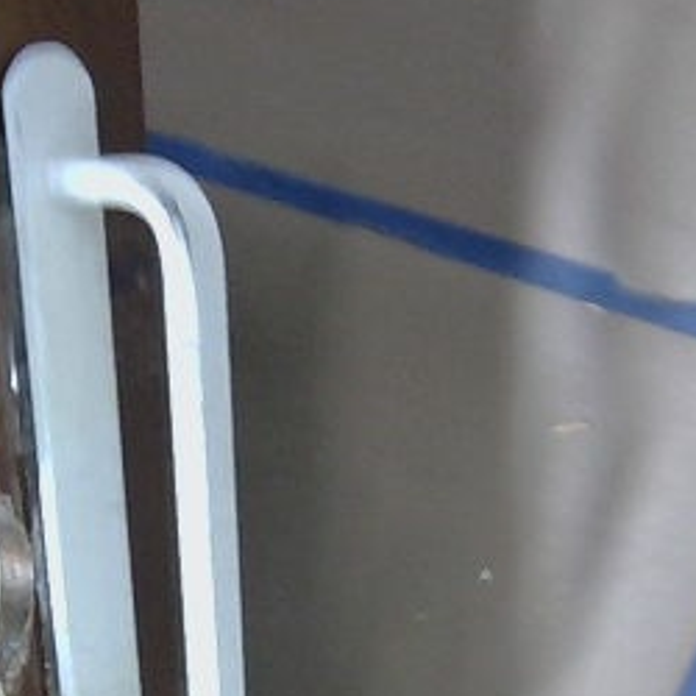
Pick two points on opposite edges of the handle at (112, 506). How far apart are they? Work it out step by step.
True span ≈ 3.8 cm
Edge pixels: (42, 513), (233, 496)
Span in the image = √((233 - 42)² + (513 - 496)²) = 192 px
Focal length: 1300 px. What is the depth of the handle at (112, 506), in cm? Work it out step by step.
Depth = focal length × true span / span in the image = 1300 × 3.8 / 192 = 25.7 cm
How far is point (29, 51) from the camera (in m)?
0.235
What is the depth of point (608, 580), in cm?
37.9
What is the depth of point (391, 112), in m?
0.370
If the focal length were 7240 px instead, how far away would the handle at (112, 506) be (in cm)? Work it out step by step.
Depth = focal length × true span / span in the image = 7240 × 3.8 / 192 = 143.3 cm
